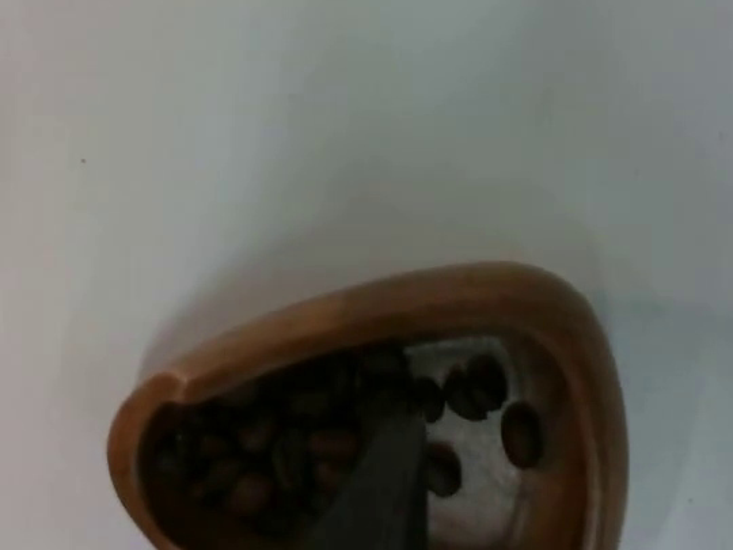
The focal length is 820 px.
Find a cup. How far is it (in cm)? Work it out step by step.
Location: (543, 307)
Endpoints: (121, 406), (623, 406)
Size in pixels = 623 - 121 = 502 px
Physical size ≈ 9.5 cm
Distance = focal length × physical size / size in pixels = 820 × 9.5 / 502 = 15.5 cm
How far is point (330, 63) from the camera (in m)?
0.165
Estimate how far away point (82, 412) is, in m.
0.174
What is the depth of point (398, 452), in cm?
10.2
